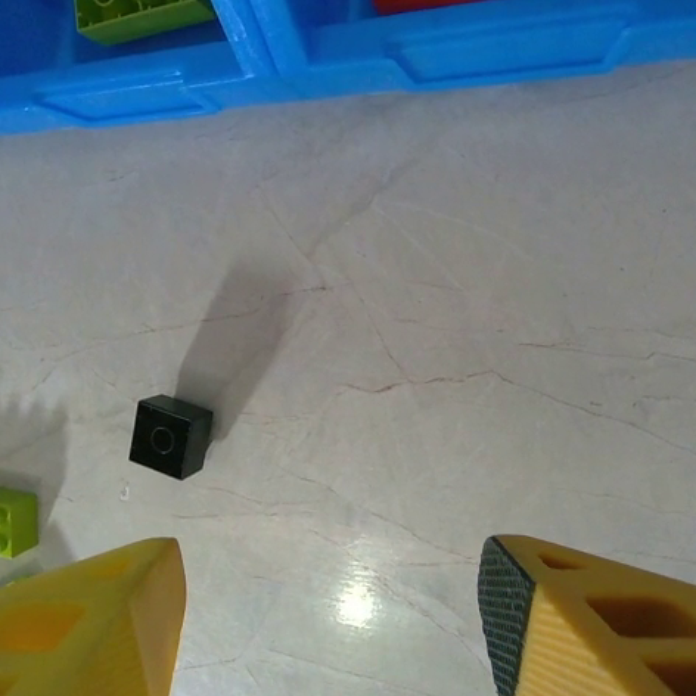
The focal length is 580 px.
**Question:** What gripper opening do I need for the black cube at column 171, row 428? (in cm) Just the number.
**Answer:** 3.7

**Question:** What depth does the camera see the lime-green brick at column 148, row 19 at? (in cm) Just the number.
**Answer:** 26.0

